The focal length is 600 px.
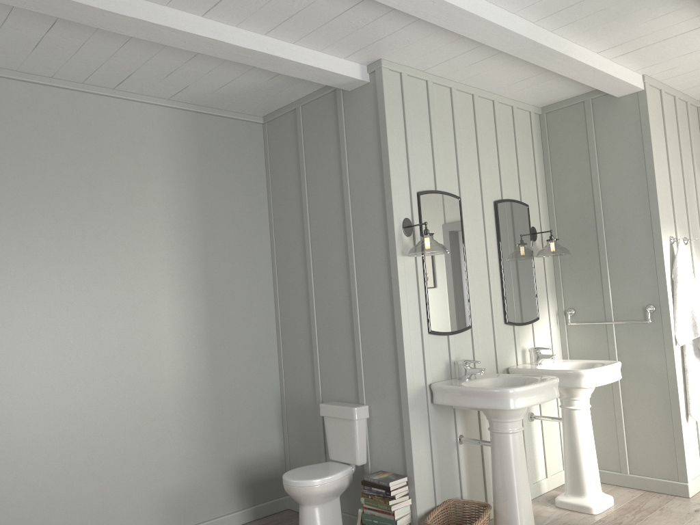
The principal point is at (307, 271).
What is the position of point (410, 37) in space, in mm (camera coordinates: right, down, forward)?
(551, -1251, 3229)

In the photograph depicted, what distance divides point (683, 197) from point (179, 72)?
3.60m

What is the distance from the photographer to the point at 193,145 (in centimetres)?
399

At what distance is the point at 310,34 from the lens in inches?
122

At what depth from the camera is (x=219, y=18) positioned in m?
2.87

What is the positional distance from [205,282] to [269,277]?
20.7 inches

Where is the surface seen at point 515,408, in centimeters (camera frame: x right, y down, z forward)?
(106, 70, 309)

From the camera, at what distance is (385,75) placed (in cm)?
349

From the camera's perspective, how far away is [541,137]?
4.61 m

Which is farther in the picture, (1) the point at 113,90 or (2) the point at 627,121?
(2) the point at 627,121

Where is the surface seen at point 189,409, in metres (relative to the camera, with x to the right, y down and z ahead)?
(-0.75, 0.87, 3.79)

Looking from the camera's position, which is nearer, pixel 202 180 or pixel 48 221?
pixel 48 221

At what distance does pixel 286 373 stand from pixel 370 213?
4.39ft

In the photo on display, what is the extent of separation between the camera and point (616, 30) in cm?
331

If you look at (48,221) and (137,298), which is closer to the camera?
(48,221)

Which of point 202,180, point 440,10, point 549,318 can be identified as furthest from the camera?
point 549,318

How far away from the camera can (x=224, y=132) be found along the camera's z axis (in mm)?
4161

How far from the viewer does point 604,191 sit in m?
4.26

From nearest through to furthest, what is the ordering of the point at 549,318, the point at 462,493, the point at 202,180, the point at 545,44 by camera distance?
the point at 545,44 < the point at 462,493 < the point at 202,180 < the point at 549,318

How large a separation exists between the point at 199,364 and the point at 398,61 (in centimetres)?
222

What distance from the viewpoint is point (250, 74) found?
3.58 m

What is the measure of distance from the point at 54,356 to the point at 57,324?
175mm

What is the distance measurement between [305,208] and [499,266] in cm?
136
